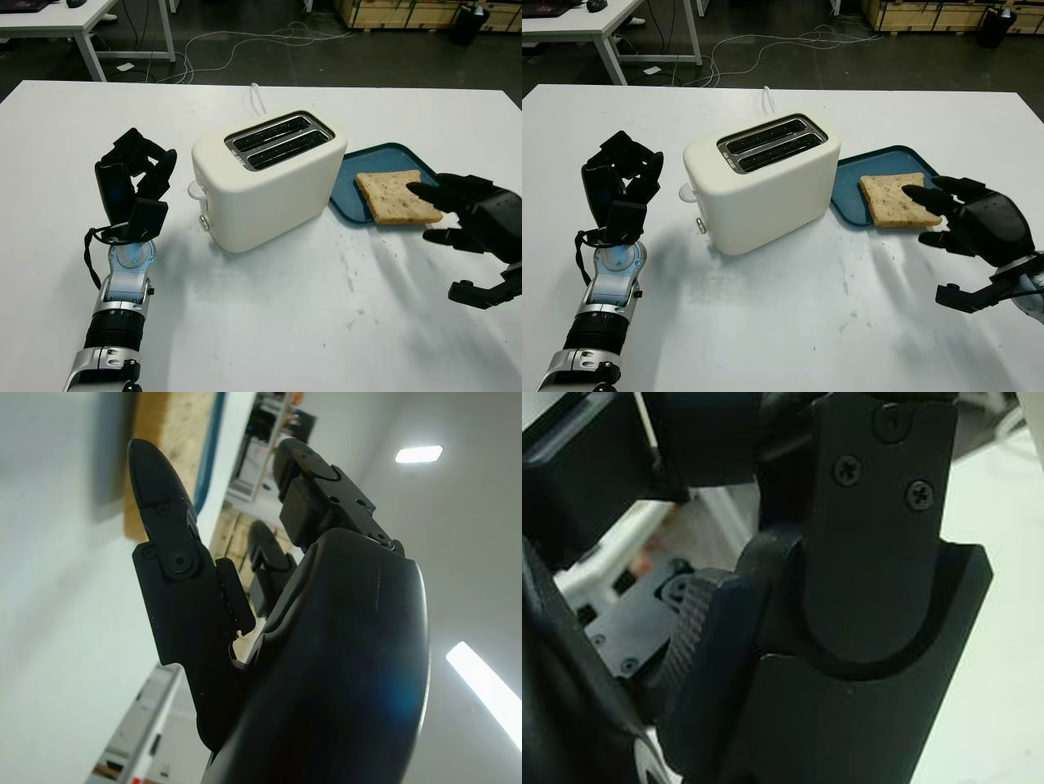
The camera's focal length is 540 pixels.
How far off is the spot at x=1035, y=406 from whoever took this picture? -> 10.1 cm.
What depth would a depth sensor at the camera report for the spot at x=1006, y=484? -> 39.9 cm.
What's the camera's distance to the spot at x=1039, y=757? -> 20.4 cm.
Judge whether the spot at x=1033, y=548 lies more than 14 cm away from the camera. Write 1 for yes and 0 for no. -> 1
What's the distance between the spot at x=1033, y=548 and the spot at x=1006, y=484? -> 9.6 cm.
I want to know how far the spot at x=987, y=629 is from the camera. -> 27.8 cm.
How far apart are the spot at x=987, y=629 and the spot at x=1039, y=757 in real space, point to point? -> 8.4 cm.
